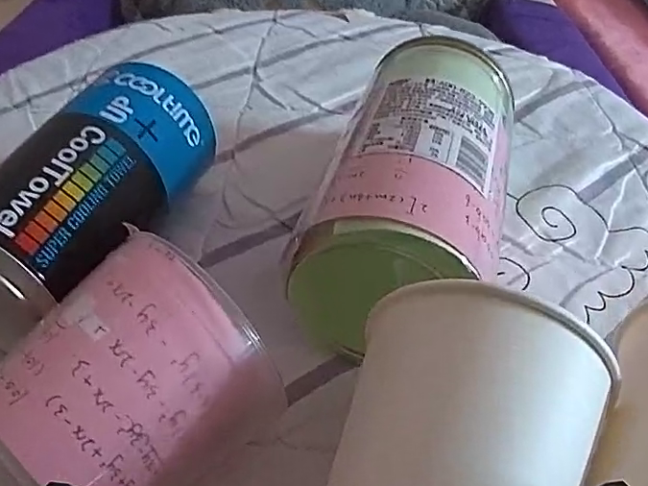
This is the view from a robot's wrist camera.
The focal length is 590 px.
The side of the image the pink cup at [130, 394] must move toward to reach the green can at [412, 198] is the right.
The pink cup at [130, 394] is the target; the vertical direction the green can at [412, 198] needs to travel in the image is down.
